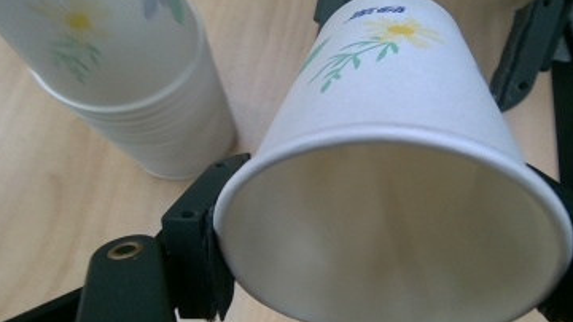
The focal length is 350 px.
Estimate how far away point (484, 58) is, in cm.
28.7
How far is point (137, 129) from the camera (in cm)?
16.1
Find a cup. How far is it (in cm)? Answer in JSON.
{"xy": [107, 39], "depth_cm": 11.5}
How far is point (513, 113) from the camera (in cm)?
27.2
